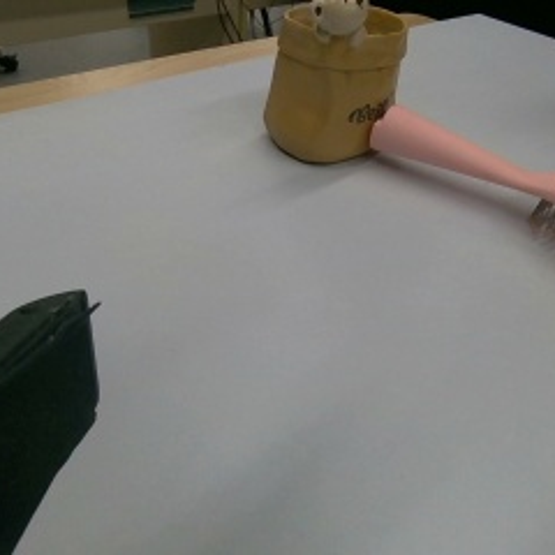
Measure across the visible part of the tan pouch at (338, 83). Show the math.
Real size ≈ 7.5 cm
Endpoints: (274, 72), (395, 94)
Size in pixels = sqrt((395 - 274)^2 + (94 - 72)^2) = 123 px
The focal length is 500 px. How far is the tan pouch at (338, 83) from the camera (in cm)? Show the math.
Depth = focal length * real size / size in pixels = 500 * 7.5 / 123 = 30.5 cm
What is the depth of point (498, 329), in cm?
22.4
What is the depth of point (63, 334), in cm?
7.6
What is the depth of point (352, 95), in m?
0.293
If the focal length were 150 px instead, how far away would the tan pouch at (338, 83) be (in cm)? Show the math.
Depth = focal length * real size / size in pixels = 150 * 7.5 / 123 = 9.1 cm
